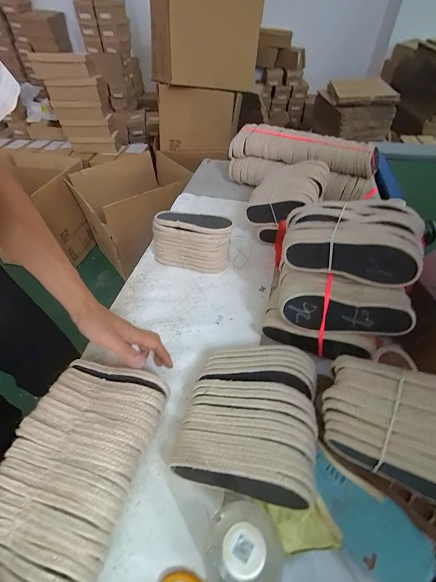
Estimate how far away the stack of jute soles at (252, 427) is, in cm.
39.5
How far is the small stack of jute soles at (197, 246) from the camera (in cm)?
63.2
